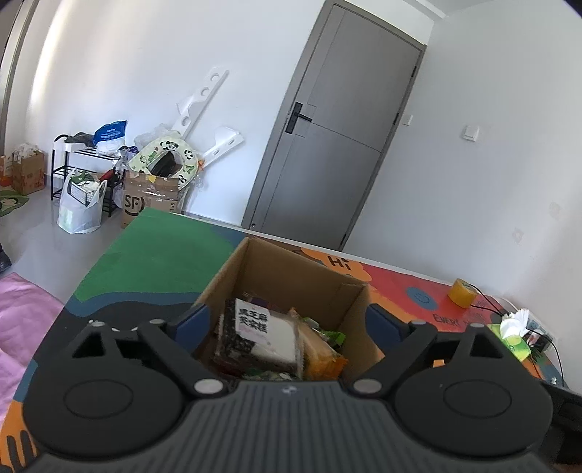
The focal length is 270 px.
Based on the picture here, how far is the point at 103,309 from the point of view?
0.25 meters

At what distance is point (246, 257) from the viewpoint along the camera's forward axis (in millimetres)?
311

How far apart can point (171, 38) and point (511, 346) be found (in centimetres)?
218.6

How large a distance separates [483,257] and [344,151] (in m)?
1.26

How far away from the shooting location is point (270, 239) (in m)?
0.57

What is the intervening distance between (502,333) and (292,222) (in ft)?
5.78

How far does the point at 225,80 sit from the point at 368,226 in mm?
1428

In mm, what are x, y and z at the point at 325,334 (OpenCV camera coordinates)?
(40, 102, 290)

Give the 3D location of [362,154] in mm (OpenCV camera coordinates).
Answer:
(545, -660, 1891)

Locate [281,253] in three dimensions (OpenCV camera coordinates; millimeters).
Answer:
(-9, 11, 305)

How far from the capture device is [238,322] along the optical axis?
20.0 centimetres

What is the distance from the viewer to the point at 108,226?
59.87 inches

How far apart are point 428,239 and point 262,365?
4.376ft

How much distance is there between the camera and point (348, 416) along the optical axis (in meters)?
0.05

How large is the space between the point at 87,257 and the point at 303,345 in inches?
59.29

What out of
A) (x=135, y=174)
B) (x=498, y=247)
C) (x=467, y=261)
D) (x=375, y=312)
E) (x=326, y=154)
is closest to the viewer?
(x=375, y=312)

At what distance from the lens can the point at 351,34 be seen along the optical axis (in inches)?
56.81

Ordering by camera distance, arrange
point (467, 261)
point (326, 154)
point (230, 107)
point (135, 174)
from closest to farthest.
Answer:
point (467, 261) → point (135, 174) → point (230, 107) → point (326, 154)

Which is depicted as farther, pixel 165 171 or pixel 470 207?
pixel 165 171

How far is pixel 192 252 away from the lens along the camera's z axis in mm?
417

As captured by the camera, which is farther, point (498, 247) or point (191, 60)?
point (191, 60)

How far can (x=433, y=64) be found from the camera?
1413 mm

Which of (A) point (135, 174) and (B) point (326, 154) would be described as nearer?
(A) point (135, 174)
